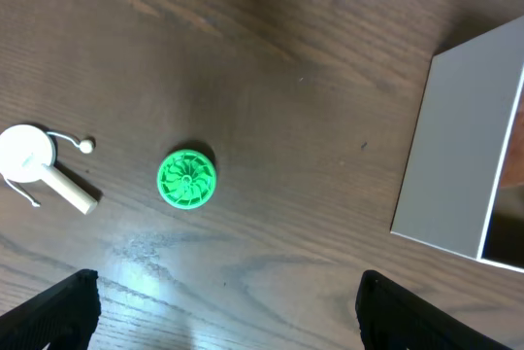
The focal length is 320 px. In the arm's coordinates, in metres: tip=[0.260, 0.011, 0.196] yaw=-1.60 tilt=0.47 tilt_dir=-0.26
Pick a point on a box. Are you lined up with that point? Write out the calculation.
Box: at (476, 76)
Where the gripper would land: (196, 210)
Error right in the image ~ 0.231 m
Error up in the image ~ 0.119 m
Image right, in the arm's axes = (cos(yaw), sin(yaw)) = (cos(-1.60), sin(-1.60)) = (-0.029, -1.000)
Image up, in the arm's axes = (-sin(yaw), cos(yaw)) = (1.000, -0.029)
Move = error right * image right + error up * image up = 0.231 * (-0.029, -1.000) + 0.119 * (1.000, -0.029) = (0.112, -0.234) m
Goal = tip + move = (0.260, 0.011) + (0.112, -0.234) = (0.372, -0.223) m
Distance to move = sqrt(0.112**2 + (-0.234)**2) = 0.259 m
Lined up (within 0.02 m)? 0.259 >= 0.02, so no
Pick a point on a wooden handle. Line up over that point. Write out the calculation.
Wooden handle: at (53, 178)
Where the gripper would land: (196, 210)
Error right in the image ~ -0.126 m
Error up in the image ~ 0.029 m
Image right, in the arm's axes = (cos(yaw), sin(yaw)) = (cos(-1.60), sin(-1.60)) = (-0.029, -1.000)
Image up, in the arm's axes = (-sin(yaw), cos(yaw)) = (1.000, -0.029)
Move = error right * image right + error up * image up = -0.126 * (-0.029, -1.000) + 0.029 * (1.000, -0.029) = (0.033, 0.125) m
Goal = tip + move = (0.260, 0.011) + (0.033, 0.125) = (0.293, 0.136) m
Distance to move = sqrt(0.033**2 + 0.125**2) = 0.129 m
Already lined up (within 0.02 m)? 0.129 >= 0.02, so no
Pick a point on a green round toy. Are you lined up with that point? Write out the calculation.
Green round toy: at (187, 175)
Where the gripper would land: (196, 210)
Error right in the image ~ -0.009 m
Error up in the image ~ 0.034 m
Image right, in the arm's axes = (cos(yaw), sin(yaw)) = (cos(-1.60), sin(-1.60)) = (-0.029, -1.000)
Image up, in the arm's axes = (-sin(yaw), cos(yaw)) = (1.000, -0.029)
Move = error right * image right + error up * image up = -0.009 * (-0.029, -1.000) + 0.034 * (1.000, -0.029) = (0.034, 0.008) m
Goal = tip + move = (0.260, 0.011) + (0.034, 0.008) = (0.294, 0.019) m
Distance to move = sqrt(0.034**2 + 0.008**2) = 0.035 m
Lined up (within 0.02 m)? 0.035 >= 0.02, so no
